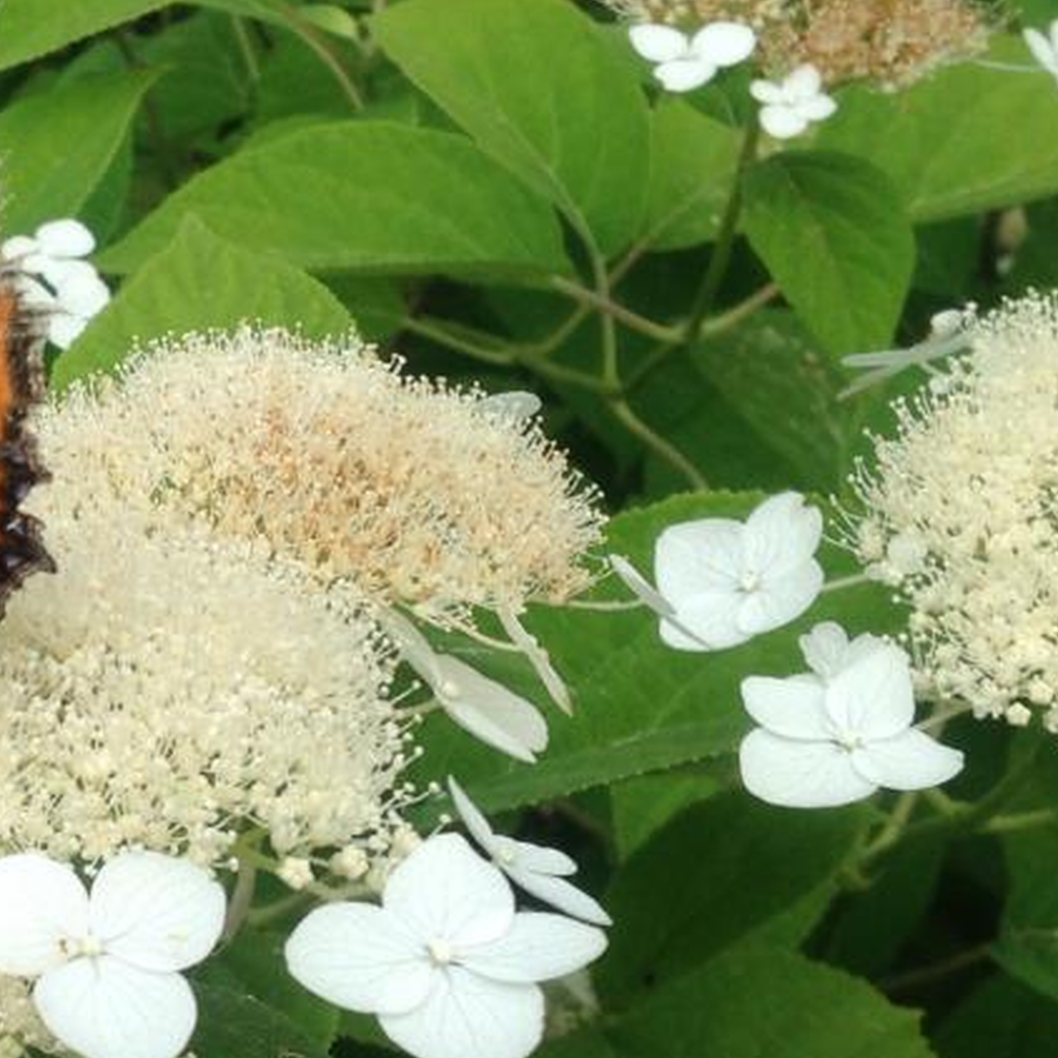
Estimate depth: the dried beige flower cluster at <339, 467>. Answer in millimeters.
The depth is 337 millimeters.

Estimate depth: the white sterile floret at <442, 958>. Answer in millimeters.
The depth is 289 millimeters.

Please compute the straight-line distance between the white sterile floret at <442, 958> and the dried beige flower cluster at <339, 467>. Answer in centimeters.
Looks like 6.9 centimeters.

